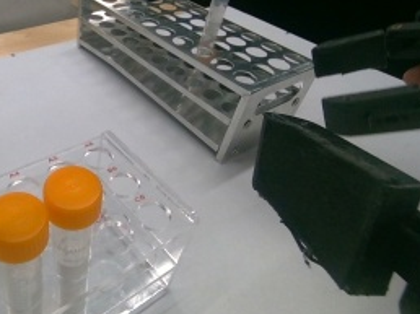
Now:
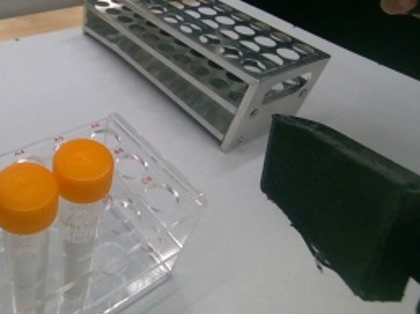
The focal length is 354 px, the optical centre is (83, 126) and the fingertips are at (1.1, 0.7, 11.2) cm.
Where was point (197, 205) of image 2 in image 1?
[190, 222]
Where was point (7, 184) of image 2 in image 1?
out of view
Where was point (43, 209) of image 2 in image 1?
[33, 238]
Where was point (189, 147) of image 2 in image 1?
[184, 158]
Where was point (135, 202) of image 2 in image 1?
[131, 218]
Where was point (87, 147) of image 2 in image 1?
[76, 174]
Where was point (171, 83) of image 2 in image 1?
[165, 95]
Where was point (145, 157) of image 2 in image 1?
[138, 174]
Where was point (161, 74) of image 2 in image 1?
[156, 85]
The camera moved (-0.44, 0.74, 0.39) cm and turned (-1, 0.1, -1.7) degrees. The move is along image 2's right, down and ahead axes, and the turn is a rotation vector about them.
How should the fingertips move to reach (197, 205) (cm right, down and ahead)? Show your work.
Same point in image 1: (190, 222)
Lens distortion: small
With the camera's turn undone = (190, 222) rotated by (1, -0.1, 1.7) degrees = (186, 218)
Shift in y = 218 - 205 = 13 px
Pixels from centre = 218 - 126 = 92 px
Depth = (focal length * move down - pixels from centre * move ahead) / shift = (354 * 0.74 - 92 * 0.39) / 13 = (261.96 - 35.88) / 13 = 226.08 / 13 = 17.4 cm
Right of the camera = (x - centre x) * depth / focal length = (197 - 83) * 17.4 / 354 = 5.6 cm
Down from the camera = (y - centre y) * depth / focal length = (205 - 126) * 17.4 / 354 = 3.9 cm
From the fingertips = (right, down, depth) - fingertips = (5.6, 3.9, 17.4) - (1.1, 0.7, 11.2) = (4.5, 3.2, 6.2) cm
If I closed now, would that point be between the fingertips? no
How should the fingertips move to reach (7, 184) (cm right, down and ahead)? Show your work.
Same point in image 1: out of view, so can't triangulate
Depth ~ 10.6 cm
Right of the camera = (x - centre x) * depth / focal length = (7 - 83) * 10.6 / 354 = -2.3 cm
Down from the camera = (y - centre y) * depth / focal length = (184 - 126) * 10.6 / 354 = 1.7 cm
From the fingertips = (right, down, depth) - fingertips = (-2.3, 1.7, 10.6) - (1.1, 0.7, 11.2) = (-3.4, 1.0, -0.6) cm
If I closed now, would that point be between the fingertips? maybe
